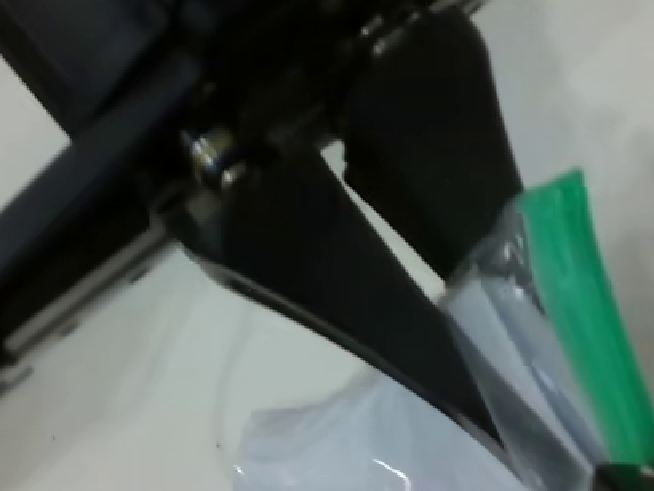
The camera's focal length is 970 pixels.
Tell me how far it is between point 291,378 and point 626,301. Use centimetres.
~11.3 centimetres
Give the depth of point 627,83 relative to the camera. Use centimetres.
~29.3 centimetres
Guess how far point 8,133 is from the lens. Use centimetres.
~54.0 centimetres
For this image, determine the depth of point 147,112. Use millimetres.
~135 millimetres
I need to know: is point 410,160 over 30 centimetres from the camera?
no
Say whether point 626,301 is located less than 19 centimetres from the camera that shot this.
no
